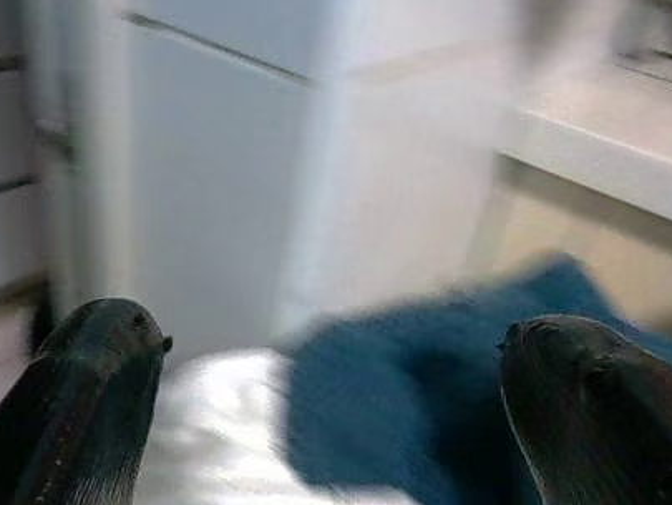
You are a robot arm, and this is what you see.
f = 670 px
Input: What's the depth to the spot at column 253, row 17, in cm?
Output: Roughly 25 cm
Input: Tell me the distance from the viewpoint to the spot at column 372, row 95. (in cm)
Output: Roughly 30 cm
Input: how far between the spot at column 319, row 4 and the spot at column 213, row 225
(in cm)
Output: Roughly 11 cm
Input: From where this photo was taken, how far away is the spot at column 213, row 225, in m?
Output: Roughly 0.31 m
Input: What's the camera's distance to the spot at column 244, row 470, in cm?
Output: Roughly 21 cm
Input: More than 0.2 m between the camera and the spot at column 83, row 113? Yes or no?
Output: Yes
